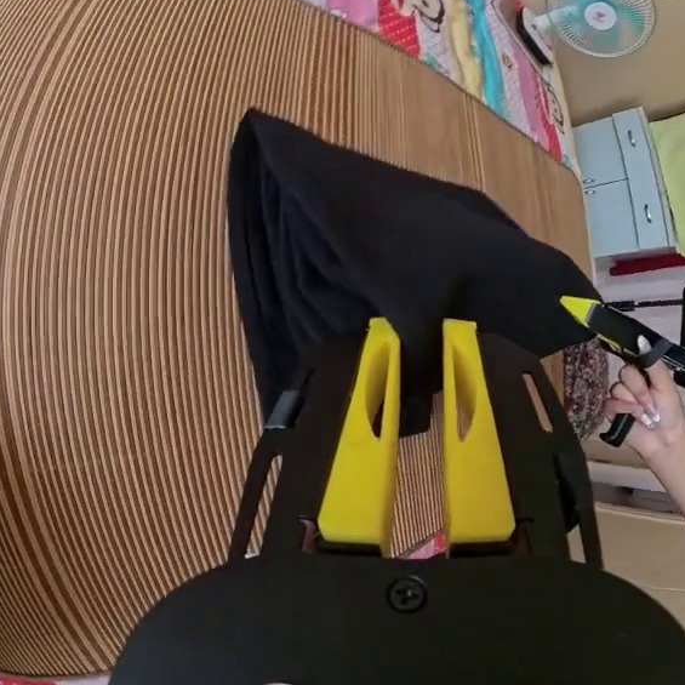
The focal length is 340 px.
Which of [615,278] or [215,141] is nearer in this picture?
[215,141]

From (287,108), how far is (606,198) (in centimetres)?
249.3

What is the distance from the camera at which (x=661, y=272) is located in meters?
1.815

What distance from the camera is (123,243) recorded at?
0.894 ft

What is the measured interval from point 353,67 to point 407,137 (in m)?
0.140

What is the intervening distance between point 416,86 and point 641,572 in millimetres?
2105

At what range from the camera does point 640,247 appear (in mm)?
1627

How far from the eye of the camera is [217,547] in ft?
1.024

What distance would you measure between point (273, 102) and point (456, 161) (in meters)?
0.352

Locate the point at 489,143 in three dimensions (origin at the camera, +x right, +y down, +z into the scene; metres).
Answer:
(0.295, -0.430, 0.610)

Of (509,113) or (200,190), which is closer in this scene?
(200,190)

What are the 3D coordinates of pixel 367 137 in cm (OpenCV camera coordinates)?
(2.4, -28.4, 42.9)

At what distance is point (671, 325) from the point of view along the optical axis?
1812 mm

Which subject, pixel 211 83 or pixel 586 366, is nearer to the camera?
pixel 211 83

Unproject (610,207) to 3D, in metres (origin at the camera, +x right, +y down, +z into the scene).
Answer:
(1.822, -0.957, 1.774)

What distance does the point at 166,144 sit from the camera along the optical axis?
283mm

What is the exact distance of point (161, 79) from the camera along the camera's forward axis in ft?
0.889

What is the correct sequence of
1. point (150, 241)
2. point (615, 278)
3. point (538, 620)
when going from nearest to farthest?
point (538, 620) < point (150, 241) < point (615, 278)

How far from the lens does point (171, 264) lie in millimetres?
298

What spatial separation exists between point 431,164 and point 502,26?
89.4cm

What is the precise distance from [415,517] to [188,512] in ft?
1.015

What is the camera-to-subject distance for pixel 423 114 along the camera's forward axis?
19.43 inches

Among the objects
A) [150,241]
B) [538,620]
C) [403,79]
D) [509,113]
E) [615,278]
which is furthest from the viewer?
[615,278]
